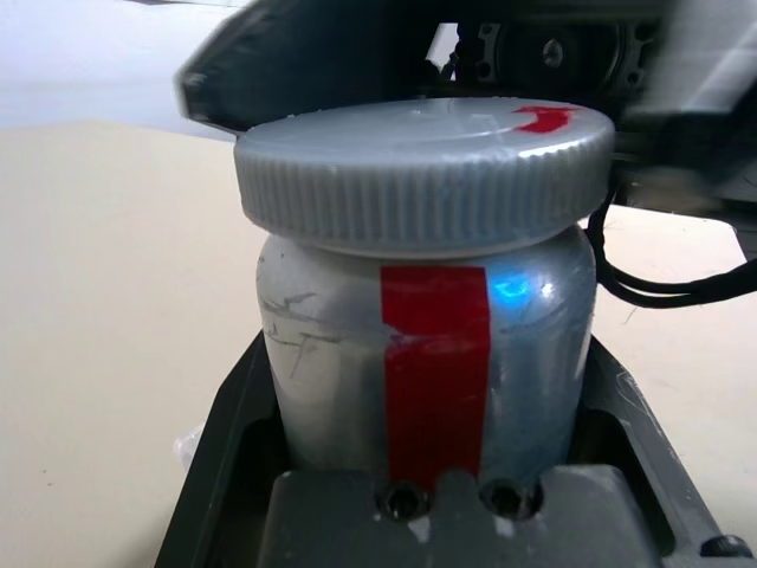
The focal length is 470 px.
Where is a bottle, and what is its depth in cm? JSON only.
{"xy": [427, 278], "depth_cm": 6.4}
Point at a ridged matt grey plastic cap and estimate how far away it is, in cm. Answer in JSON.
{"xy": [427, 178], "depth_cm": 5.8}
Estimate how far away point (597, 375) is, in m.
0.084
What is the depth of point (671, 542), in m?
0.060
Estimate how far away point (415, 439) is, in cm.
7.1
